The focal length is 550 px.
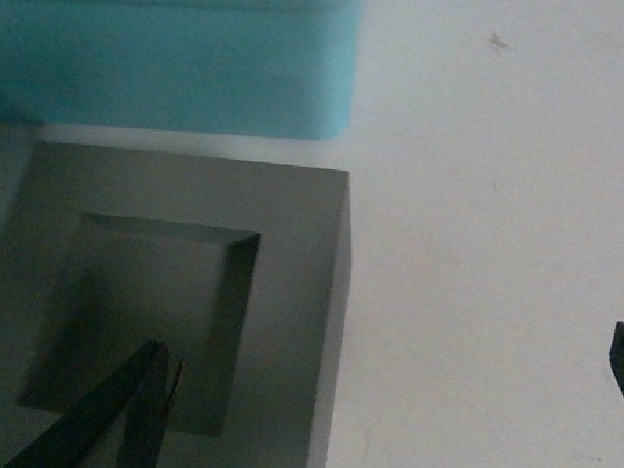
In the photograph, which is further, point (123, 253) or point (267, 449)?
point (123, 253)

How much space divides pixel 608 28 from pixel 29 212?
249 millimetres

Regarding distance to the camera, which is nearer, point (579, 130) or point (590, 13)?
point (579, 130)

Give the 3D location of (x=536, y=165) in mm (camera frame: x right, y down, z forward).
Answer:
(93, -28, 224)

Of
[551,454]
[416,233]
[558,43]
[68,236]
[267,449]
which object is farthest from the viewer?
[558,43]

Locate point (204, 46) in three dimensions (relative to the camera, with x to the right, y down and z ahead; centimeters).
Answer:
(-3.3, -5.8, 16.9)

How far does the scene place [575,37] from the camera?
24.5 centimetres

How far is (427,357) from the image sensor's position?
0.662ft

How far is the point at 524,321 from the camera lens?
0.668ft

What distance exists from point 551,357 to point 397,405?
5.9cm

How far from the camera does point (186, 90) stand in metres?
0.199

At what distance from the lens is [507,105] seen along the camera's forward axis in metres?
0.235

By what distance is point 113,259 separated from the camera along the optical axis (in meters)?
0.153

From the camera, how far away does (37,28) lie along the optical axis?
17.0 centimetres

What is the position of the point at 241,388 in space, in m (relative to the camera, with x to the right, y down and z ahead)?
(-0.016, 0.036, 0.129)

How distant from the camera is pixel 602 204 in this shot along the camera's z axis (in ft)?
0.712

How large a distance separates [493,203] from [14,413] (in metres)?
0.178

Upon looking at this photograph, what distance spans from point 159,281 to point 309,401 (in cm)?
5.4

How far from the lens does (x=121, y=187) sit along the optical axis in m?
0.149

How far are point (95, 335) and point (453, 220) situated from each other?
13.9cm

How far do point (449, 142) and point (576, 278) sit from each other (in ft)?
0.244

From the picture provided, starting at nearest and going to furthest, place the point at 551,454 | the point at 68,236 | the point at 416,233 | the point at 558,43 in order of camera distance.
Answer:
1. the point at 68,236
2. the point at 551,454
3. the point at 416,233
4. the point at 558,43
